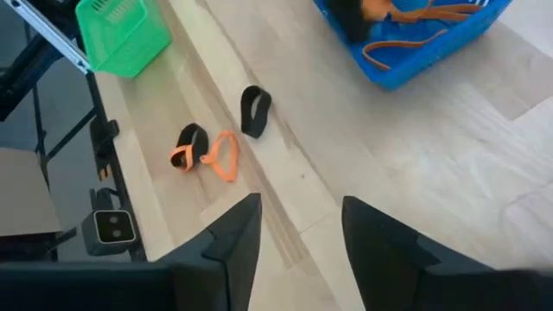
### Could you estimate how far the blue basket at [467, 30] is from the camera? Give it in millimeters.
190 mm, roughly.

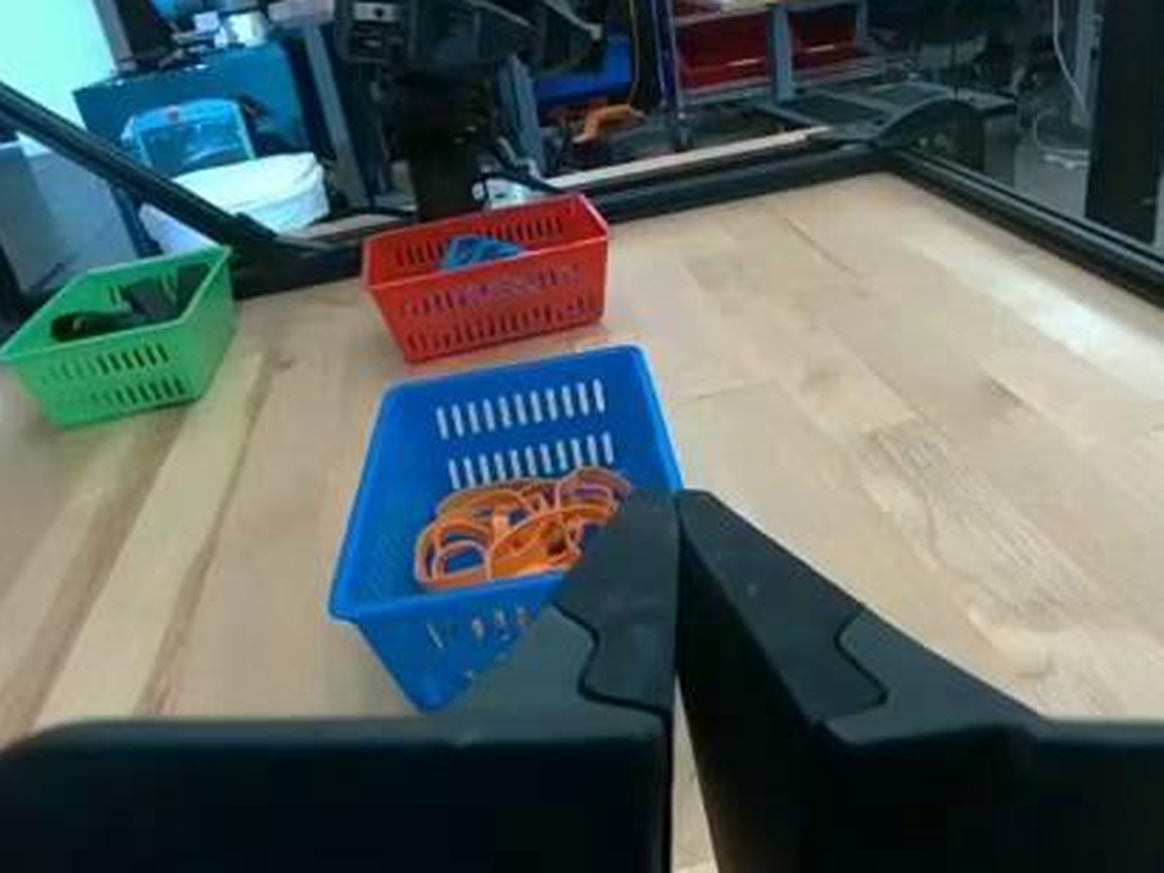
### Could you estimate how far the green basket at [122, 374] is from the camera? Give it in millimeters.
547 mm, roughly.

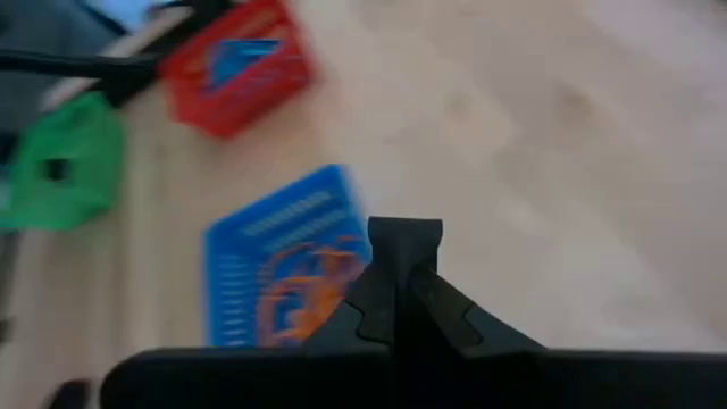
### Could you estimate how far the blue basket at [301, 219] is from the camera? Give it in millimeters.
273 mm, roughly.

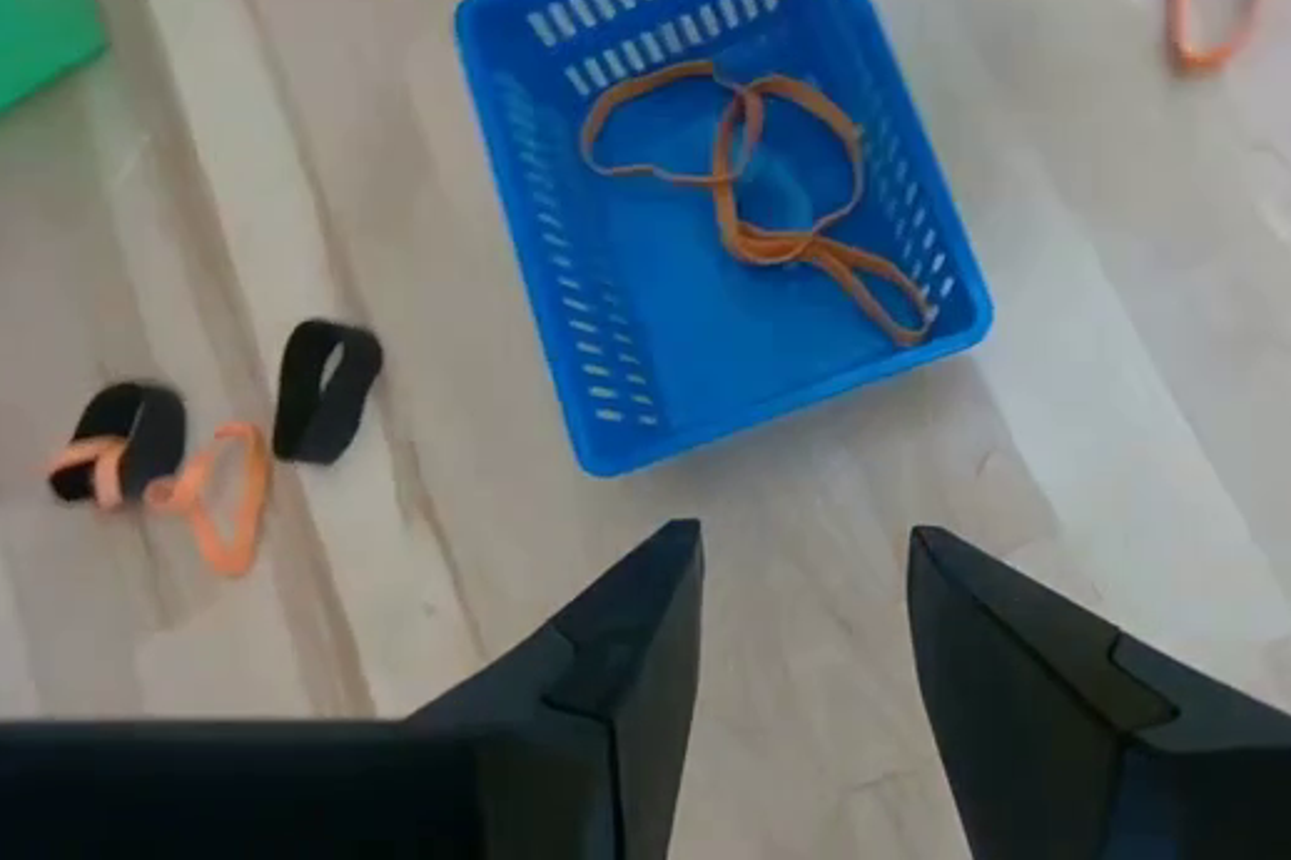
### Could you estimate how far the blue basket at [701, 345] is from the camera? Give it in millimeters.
269 mm, roughly.

